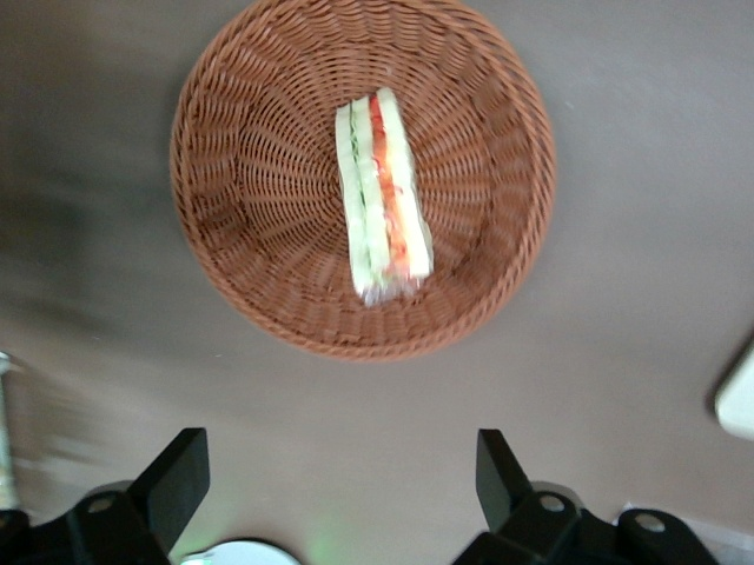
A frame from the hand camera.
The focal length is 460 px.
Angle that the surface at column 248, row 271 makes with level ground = 55 degrees
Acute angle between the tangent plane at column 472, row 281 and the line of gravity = 29 degrees
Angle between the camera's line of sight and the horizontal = 65 degrees
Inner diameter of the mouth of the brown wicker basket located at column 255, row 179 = 27.3 cm
